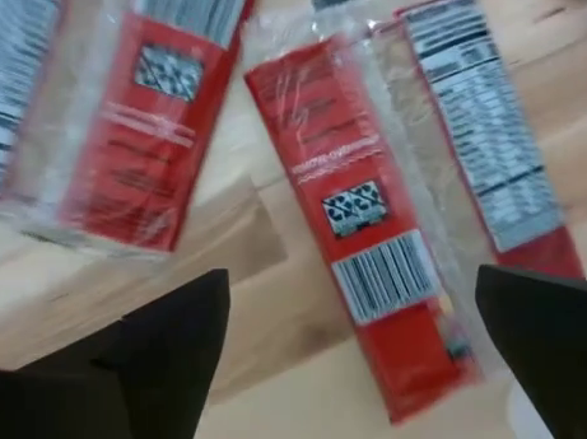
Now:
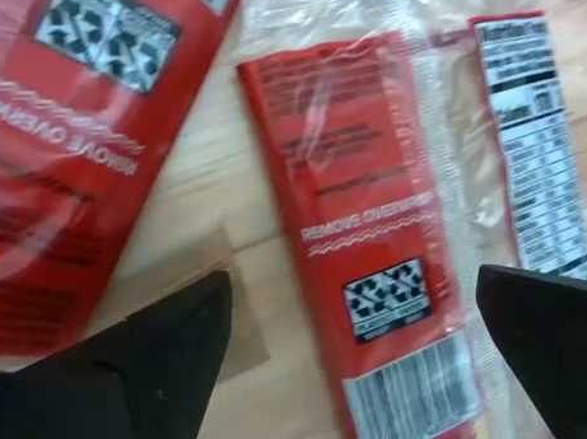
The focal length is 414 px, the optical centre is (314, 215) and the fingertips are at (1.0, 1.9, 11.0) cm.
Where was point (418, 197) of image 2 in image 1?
[368, 139]
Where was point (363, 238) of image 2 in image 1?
[331, 169]
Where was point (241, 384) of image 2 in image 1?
[270, 274]
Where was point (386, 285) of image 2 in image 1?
[352, 199]
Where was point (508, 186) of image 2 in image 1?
[445, 123]
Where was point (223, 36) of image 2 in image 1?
[234, 60]
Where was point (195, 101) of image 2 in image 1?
[224, 100]
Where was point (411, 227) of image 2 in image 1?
[366, 159]
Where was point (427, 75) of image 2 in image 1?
[366, 56]
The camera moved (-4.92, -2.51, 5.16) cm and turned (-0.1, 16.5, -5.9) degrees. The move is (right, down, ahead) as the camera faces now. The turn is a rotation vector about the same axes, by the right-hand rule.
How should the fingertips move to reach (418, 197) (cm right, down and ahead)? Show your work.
Match in image 1: (368, 139)
Lens distortion: small
Corrected for the turn = (368, 139) rotated by (0.1, -16.5, 5.9) degrees = (256, 138)
Shift in x = 256 - 418 = -162 px
Pixels from centre = 256 - 314 = -58 px
Depth = (focal length · move right - pixels from centre · move ahead) / shift = (414 · (-4.92) - (-58) · 5.16) / (-162) = (-2036.88 - (-299.28)) / (-162) = -1737.6 / (-162) = 10.7 cm
Right of the camera = (x - centre x) · depth / focal length = (418 - 314) · 10.7 / 414 = 2.7 cm
Down from the camera = (y - centre y) · depth / focal length = (197 - 215) · 10.7 / 414 = -0.5 cm
From the fingertips = (right, down, depth) - fingertips = (2.7, -0.5, 10.7) - (1.0, 1.9, 11.0) = (1.7, -2.4, -0.3) cm
Between the fingers? no
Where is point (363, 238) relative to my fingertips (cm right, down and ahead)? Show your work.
Match in image 1: (331, 169)
Lens distortion: small
Corrected for the turn = (331, 169) rotated by (0.1, -16.5, 5.9) degrees = (215, 163)
Shift in x = 215 - 363 = -148 px
Pixels from centre = 215 - 314 = -99 px
Depth = (focal length · move right - pixels from centre · move ahead) / shift = (414 · (-4.92) - (-99) · 5.16) / (-148) = (-2036.88 - (-510.84)) / (-148) = -1526.04 / (-148) = 10.3 cm
Right of the camera = (x - centre x) · depth / focal length = (363 - 314) · 10.3 / 414 = 1.2 cm
Down from the camera = (y - centre y) · depth / focal length = (238 - 215) · 10.3 / 414 = 0.6 cm
From the fingertips = (right, down, depth) - fingertips = (1.2, 0.6, 10.3) - (1.0, 1.9, 11.0) = (0.2, -1.3, -0.7) cm
Between the fingers? maybe
